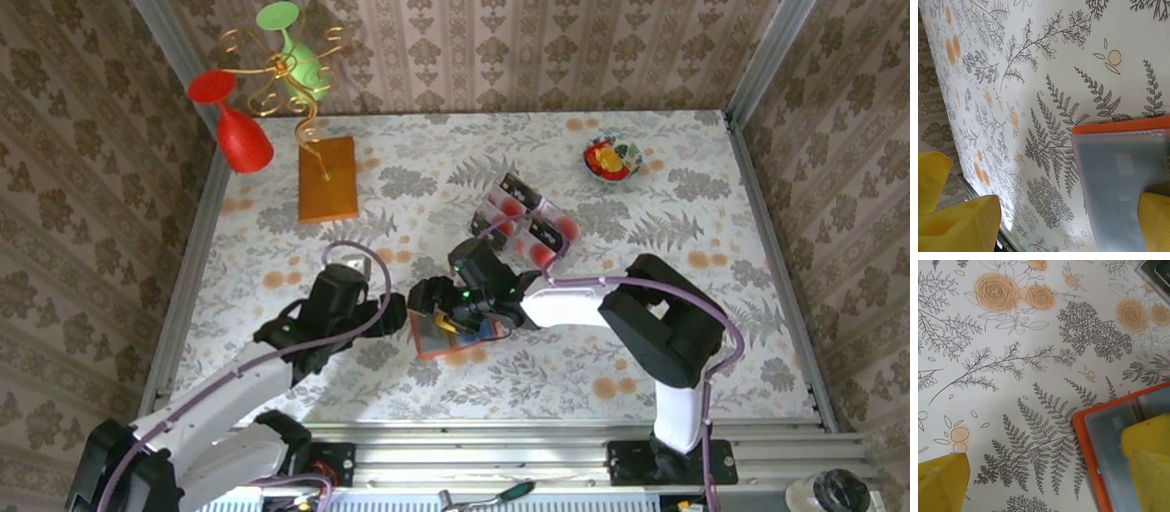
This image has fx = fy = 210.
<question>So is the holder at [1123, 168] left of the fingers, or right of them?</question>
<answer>Right</answer>
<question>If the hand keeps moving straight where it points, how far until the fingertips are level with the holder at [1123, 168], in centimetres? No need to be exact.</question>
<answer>1 centimetre</answer>
